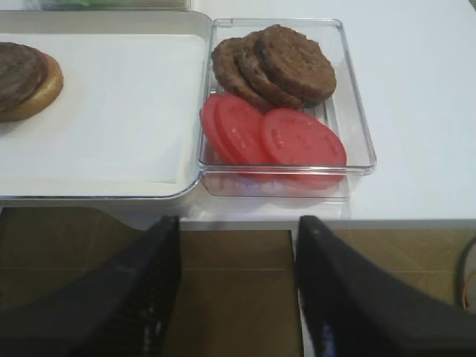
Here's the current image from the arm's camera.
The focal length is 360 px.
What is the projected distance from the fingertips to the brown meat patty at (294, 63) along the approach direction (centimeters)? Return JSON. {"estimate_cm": 24.2}
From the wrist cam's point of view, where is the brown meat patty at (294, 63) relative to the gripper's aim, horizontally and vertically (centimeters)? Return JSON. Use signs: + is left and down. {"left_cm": -5.2, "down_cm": -3.4}
